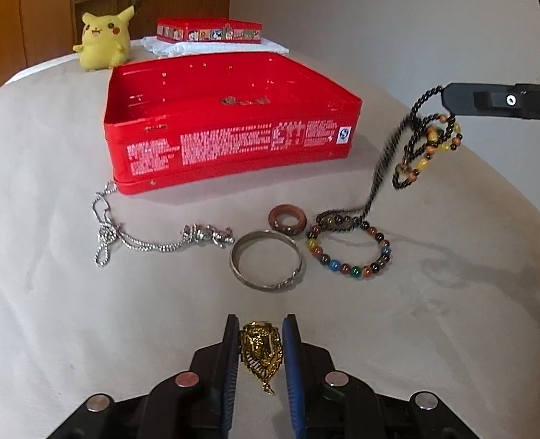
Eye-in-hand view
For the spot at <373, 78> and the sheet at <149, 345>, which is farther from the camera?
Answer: The spot at <373, 78>
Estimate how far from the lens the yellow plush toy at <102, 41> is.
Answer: Roughly 49.1 cm
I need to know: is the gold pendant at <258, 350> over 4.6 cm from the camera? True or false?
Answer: True
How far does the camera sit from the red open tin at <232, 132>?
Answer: Roughly 23.8 cm
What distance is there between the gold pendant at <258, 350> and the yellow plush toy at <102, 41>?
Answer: Roughly 70.0 cm
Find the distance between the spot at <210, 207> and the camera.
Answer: Roughly 22.9 cm
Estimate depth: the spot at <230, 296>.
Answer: Roughly 17.3 cm
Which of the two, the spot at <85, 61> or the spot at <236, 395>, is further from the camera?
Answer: The spot at <85, 61>
